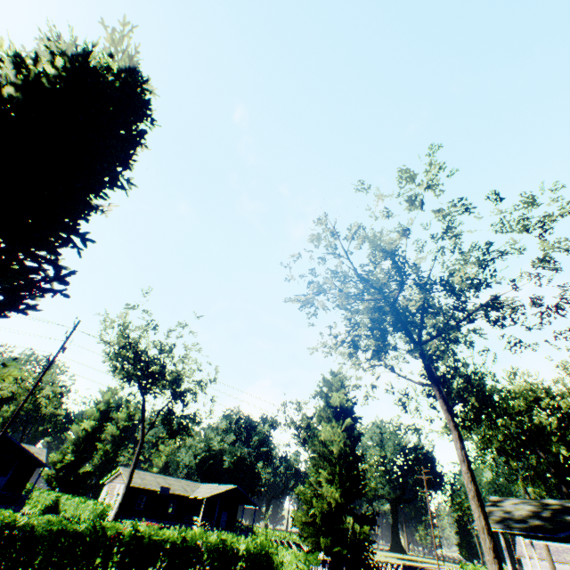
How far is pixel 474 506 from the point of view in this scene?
14.0 metres

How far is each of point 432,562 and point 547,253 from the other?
85.1 m

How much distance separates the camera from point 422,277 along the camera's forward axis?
1731 centimetres

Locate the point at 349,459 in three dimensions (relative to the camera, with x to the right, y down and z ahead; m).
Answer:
(5.46, 14.73, 24.11)

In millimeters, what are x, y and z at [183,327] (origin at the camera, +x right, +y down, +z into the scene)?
(-11483, 4806, 32375)

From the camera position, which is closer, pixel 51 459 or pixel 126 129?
pixel 126 129

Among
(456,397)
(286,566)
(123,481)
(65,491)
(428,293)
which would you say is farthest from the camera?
(65,491)

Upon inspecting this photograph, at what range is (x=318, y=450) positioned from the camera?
25.4 meters

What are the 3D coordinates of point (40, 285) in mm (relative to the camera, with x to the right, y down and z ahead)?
(-7600, 14, 8859)

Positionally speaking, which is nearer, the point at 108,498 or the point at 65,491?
the point at 108,498

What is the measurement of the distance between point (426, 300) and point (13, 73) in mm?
18805

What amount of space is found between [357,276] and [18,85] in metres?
17.3

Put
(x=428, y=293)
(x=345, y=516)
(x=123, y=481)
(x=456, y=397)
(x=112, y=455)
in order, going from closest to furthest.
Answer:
(x=428, y=293) < (x=456, y=397) < (x=345, y=516) < (x=123, y=481) < (x=112, y=455)

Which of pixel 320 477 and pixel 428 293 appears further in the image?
pixel 320 477

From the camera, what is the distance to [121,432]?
76.0m

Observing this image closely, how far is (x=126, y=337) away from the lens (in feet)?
109

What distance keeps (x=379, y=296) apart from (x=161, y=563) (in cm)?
1799

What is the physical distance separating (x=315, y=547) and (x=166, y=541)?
11.6 m

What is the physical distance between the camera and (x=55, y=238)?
401 inches

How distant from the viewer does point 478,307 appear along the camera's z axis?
1683 cm

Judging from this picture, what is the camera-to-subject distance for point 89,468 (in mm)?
67250

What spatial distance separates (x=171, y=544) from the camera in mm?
14766

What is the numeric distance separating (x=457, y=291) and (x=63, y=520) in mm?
21300
